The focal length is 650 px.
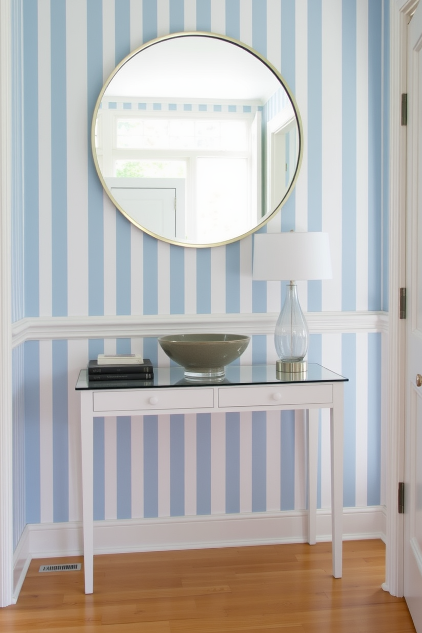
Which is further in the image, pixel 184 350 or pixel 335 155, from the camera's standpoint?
pixel 335 155

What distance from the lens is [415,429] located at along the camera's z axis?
7.83 feet

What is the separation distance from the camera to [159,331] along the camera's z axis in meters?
2.89

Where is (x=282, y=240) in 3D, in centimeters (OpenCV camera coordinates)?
(29, -30, 261)

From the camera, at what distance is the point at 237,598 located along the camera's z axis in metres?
2.45

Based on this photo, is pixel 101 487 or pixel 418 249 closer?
pixel 418 249

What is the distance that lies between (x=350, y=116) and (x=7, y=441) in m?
2.03

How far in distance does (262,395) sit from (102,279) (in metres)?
0.89

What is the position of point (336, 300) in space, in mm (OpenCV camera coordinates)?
(577, -75, 3004)

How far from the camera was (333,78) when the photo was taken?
2.94m

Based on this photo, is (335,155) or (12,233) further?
(335,155)

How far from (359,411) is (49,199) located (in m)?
1.70

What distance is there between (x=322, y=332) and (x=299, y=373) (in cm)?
41

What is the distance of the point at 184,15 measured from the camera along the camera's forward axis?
9.25 feet

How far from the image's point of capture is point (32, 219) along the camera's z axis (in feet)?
9.14

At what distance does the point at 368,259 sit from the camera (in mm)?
3022

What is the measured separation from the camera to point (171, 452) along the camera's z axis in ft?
9.62

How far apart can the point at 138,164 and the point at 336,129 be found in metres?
0.92

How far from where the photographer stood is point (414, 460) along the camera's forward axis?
2366mm

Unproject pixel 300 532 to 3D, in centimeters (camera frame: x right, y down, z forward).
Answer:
(41, 99, 300)

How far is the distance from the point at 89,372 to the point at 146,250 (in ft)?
2.12
